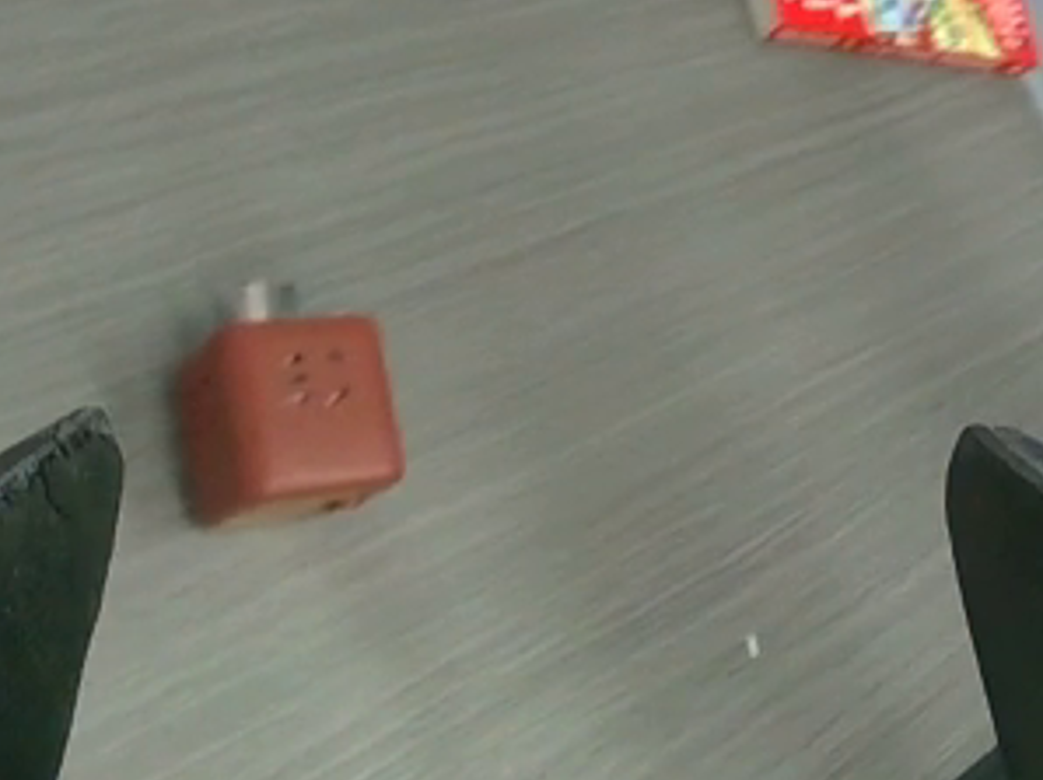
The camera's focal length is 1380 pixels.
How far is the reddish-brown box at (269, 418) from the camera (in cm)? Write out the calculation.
Physical span ~ 7.0 cm
Opposite edges: (180, 428), (389, 406)
Span in pixels = sqrt((389 - 180)**2 + (428 - 406)**2) = 210 px
Distance from the camera = focal length * physical span / span in pixels = 1380 * 7.0 / 210 = 46.0 cm
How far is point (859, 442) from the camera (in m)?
0.63
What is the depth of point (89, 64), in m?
0.49
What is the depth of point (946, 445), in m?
0.66
